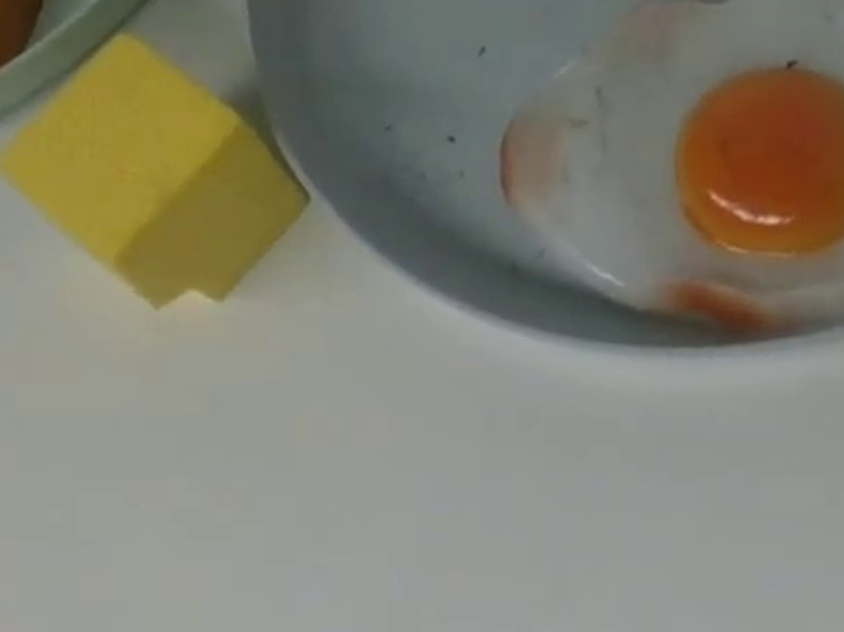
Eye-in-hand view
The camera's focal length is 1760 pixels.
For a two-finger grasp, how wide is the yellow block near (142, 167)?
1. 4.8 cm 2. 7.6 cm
1
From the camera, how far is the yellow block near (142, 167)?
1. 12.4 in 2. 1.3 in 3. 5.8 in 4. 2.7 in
1
